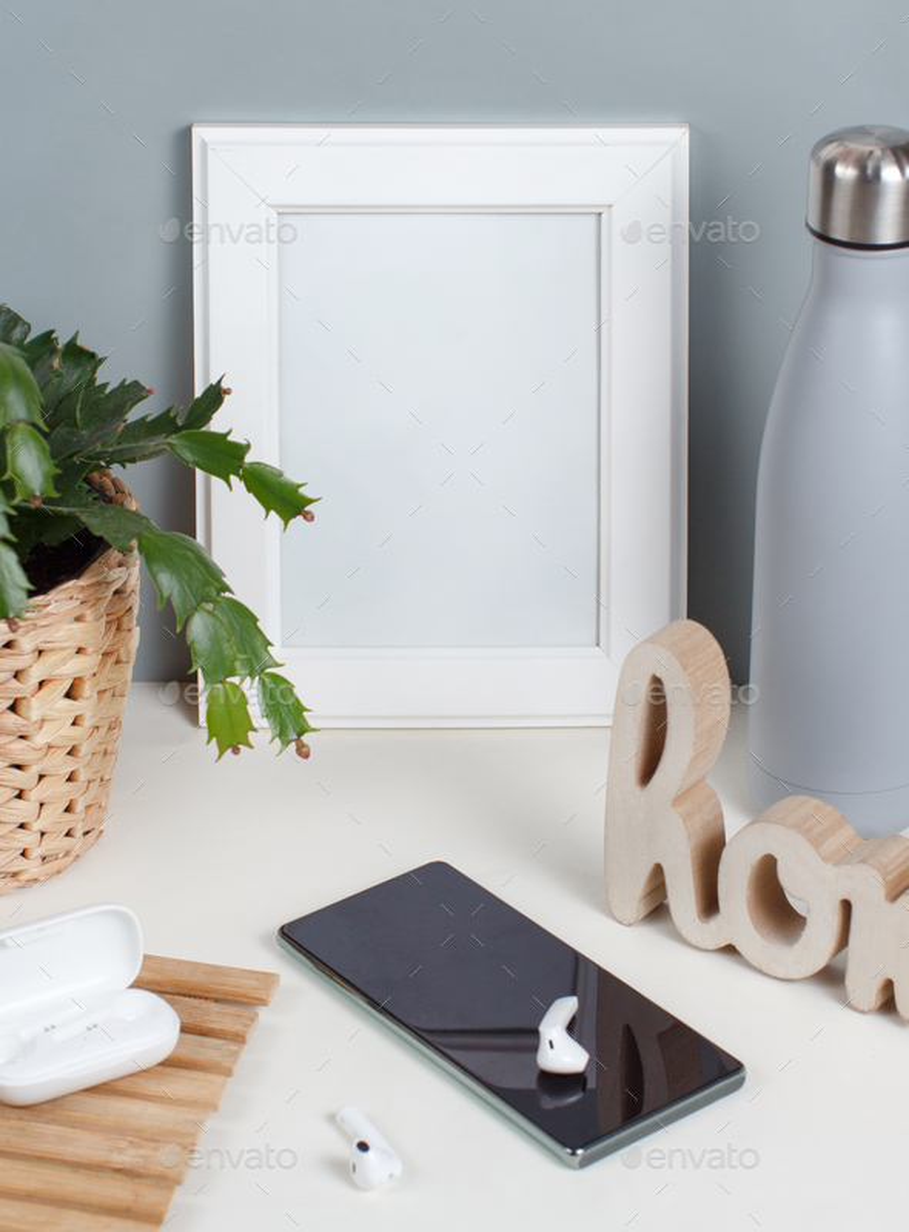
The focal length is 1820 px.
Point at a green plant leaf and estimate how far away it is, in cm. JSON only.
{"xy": [181, 571], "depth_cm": 61.2}
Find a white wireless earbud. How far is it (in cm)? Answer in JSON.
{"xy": [368, 1151], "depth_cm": 53.2}
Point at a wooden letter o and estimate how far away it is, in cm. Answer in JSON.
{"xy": [792, 868], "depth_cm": 59.3}
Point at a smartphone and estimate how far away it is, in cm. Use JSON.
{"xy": [504, 1001], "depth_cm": 59.2}
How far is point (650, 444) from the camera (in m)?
0.775
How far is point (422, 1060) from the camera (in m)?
0.578
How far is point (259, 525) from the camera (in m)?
0.776
